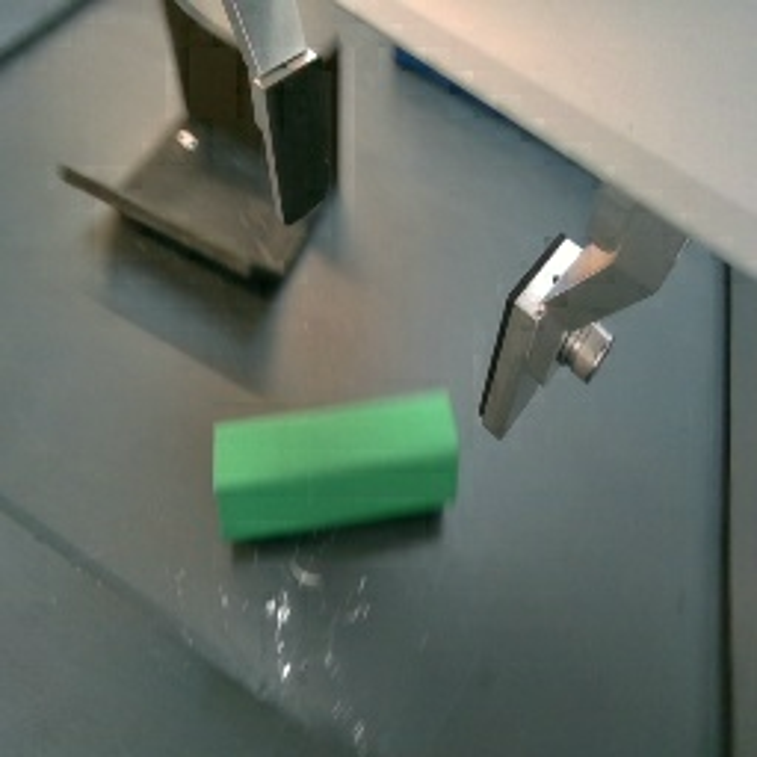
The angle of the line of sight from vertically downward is 34 degrees.
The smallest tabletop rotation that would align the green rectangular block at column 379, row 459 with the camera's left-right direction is 10 degrees.
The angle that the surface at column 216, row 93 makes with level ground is 88 degrees.
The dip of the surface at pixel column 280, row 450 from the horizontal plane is 1 degree.
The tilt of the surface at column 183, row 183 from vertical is 90 degrees.
